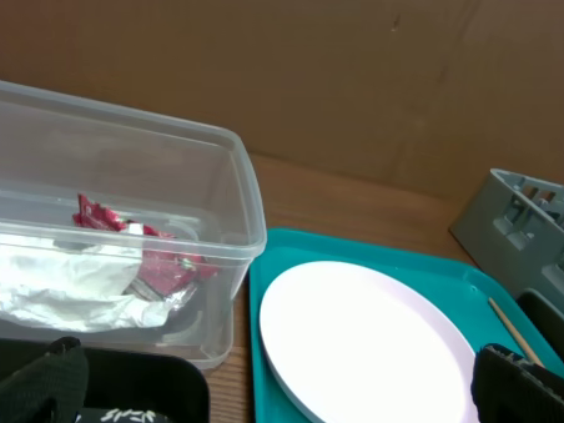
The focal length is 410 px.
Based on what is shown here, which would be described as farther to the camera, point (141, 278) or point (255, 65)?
point (255, 65)

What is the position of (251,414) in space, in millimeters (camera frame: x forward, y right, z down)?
(258, -20, 131)

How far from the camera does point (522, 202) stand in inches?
19.33

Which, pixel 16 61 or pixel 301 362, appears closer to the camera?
pixel 301 362

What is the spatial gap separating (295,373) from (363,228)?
268 millimetres

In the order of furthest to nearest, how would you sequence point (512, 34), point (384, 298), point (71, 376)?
point (512, 34), point (384, 298), point (71, 376)

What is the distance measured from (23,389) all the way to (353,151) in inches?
23.51

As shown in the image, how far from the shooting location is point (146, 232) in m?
0.296

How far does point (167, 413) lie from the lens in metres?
0.237

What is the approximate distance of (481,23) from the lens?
55.1 centimetres

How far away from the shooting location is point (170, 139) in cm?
36.2

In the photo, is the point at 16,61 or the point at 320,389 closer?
the point at 320,389

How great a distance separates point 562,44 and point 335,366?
577 mm

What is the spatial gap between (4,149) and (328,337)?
31.6cm

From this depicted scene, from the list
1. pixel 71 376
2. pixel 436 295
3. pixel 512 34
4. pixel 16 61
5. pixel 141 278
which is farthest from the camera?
pixel 512 34

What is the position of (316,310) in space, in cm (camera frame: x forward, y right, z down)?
(35.1, 3.0, 8.5)

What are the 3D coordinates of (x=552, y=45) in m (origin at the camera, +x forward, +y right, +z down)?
(0.578, 0.387, -0.238)

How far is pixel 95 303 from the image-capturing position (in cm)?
25.5

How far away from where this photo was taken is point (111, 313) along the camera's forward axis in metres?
0.257

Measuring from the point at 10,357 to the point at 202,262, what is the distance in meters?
0.110

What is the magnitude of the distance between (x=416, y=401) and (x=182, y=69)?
0.475m

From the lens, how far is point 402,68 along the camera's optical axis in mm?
573

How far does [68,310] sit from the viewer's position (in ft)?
0.824
